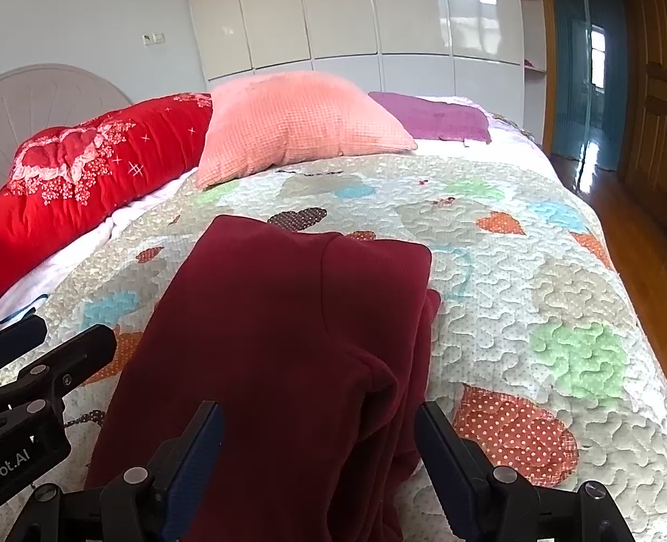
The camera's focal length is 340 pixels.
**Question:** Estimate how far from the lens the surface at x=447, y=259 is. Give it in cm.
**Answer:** 32.9 centimetres.

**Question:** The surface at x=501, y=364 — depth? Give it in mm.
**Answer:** 217 millimetres.

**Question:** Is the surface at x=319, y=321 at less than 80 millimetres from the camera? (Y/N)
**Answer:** N.

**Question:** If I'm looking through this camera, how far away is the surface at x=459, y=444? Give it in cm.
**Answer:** 8.1 centimetres.

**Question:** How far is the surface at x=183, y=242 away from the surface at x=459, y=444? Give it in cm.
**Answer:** 44.4 centimetres.

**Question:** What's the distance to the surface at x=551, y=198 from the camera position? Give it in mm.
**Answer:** 439 millimetres.

